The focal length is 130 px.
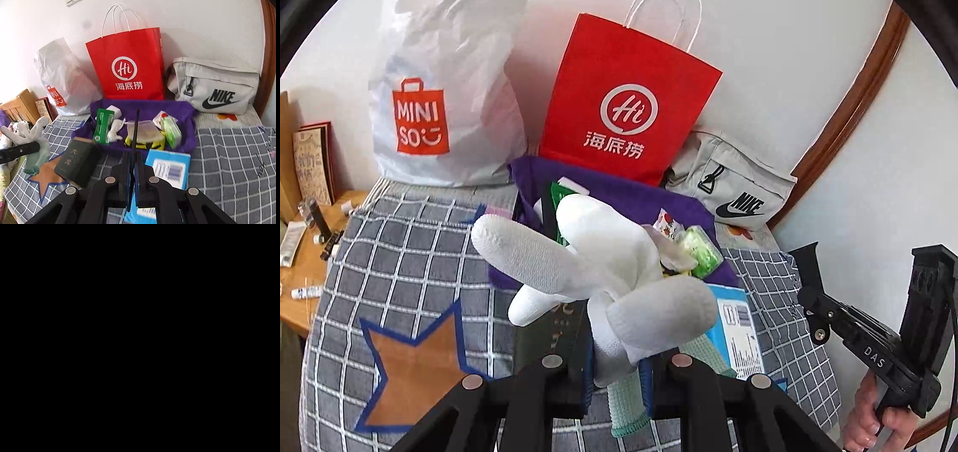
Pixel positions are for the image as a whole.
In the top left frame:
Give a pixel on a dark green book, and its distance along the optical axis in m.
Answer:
(78, 159), 0.260 m

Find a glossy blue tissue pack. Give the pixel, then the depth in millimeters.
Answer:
[169,167], 219 millimeters

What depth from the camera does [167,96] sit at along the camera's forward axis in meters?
0.481

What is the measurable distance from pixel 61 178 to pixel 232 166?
0.471 meters

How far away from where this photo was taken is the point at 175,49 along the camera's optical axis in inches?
16.87

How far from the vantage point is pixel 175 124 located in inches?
12.08

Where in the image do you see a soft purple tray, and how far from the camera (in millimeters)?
(182,110), 388 millimeters

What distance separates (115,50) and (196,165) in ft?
1.293

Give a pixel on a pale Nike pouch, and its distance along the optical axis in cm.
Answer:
(216,85), 33.6 cm

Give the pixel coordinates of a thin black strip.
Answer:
(135, 131)

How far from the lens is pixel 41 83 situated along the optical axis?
26.27 inches

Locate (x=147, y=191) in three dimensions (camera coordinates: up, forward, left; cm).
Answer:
(-4.9, 6.7, -0.6)

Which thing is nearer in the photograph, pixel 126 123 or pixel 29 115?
pixel 126 123

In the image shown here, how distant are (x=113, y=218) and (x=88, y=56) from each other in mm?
600

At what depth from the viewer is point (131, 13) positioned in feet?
1.204

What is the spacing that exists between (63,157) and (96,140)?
116mm

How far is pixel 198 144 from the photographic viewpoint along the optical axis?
309mm

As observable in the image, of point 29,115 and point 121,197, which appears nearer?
point 121,197

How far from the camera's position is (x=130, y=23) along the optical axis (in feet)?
1.299

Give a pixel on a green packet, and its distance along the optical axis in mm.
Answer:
[102, 126], 382 mm

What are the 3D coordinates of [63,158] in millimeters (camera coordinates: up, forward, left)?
(-115, 267, 189)

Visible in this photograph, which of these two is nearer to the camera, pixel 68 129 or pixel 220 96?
pixel 220 96

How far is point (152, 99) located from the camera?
442 mm
